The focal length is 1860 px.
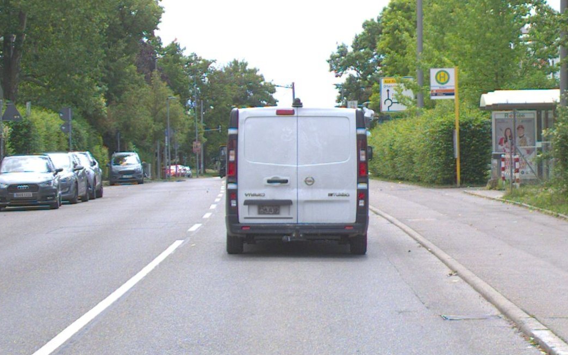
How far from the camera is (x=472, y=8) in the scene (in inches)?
2710

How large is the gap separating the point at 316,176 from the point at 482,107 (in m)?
34.4

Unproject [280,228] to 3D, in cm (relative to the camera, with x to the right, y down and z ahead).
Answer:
(-4, 63, 2308)

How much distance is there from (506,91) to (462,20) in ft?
29.1

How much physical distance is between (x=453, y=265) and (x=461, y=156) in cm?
3337

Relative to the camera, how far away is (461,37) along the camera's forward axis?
67.9 m

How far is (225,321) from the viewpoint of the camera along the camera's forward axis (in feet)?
50.9

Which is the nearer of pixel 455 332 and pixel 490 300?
pixel 455 332

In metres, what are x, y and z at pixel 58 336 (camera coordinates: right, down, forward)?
(-1.74, 1.22, 14.45)

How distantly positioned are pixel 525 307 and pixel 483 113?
131 ft

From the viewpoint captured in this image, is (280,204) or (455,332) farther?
(280,204)

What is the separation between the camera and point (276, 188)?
76.0 ft

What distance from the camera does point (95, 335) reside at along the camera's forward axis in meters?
14.4

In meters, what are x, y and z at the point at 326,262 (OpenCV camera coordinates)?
(0.53, 1.05, 23.12)

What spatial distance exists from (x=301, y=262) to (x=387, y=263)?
1.06 meters

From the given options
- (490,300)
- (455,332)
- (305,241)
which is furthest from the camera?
(305,241)

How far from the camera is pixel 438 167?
62.0 meters

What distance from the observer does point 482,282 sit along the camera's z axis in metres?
19.6

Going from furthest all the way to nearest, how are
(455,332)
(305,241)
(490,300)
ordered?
(305,241) > (490,300) > (455,332)

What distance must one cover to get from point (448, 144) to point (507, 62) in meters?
5.36

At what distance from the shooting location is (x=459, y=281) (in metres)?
20.1

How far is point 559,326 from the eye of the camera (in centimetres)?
1467
